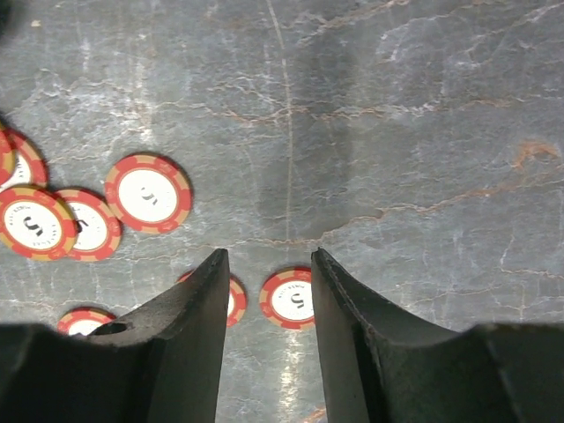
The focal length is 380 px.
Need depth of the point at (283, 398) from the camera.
roughly 9.4 in

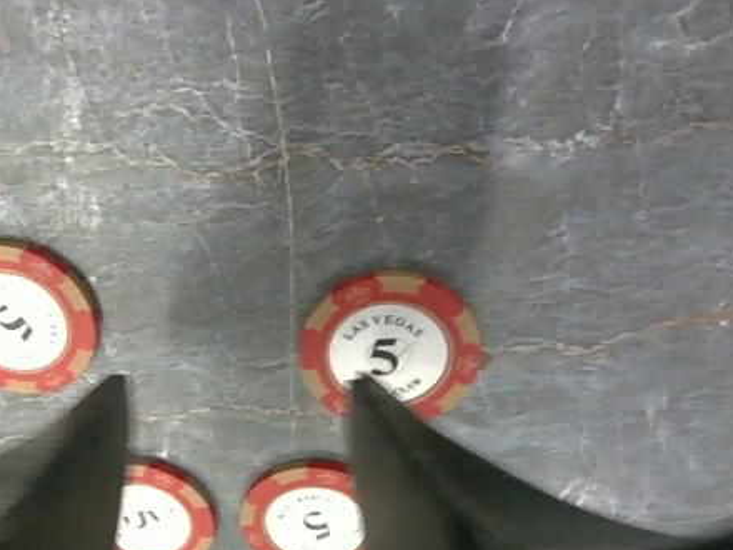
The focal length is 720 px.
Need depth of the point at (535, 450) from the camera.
roughly 7.0 in

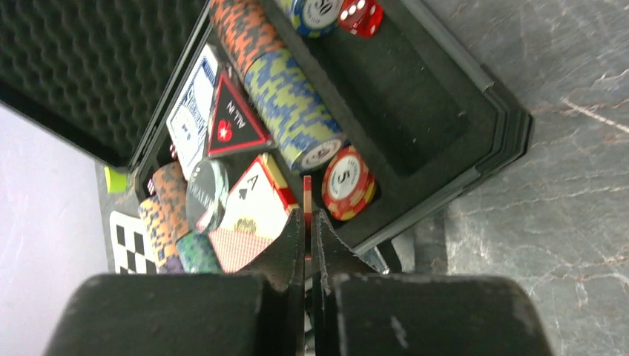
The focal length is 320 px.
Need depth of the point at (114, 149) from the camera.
roughly 14.3 in

